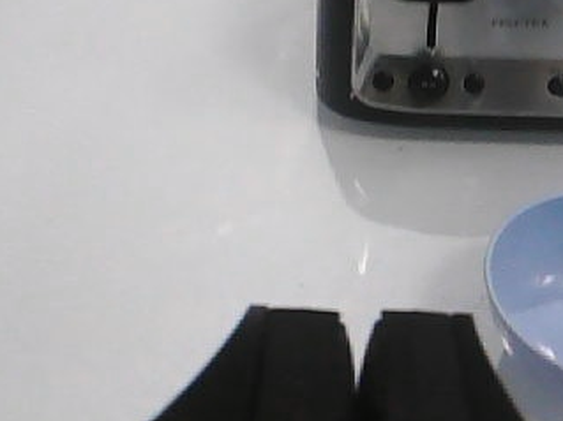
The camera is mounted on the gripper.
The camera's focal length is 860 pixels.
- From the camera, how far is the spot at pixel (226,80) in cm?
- 65.6 cm
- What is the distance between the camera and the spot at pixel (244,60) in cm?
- 67.5 cm
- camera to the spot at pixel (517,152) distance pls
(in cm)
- 57.6 cm
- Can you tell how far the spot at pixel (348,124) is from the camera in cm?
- 60.8 cm
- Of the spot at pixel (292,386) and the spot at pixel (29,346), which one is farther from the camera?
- The spot at pixel (29,346)
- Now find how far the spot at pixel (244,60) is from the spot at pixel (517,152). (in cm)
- 22.7 cm
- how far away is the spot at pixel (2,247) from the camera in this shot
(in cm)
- 53.6 cm
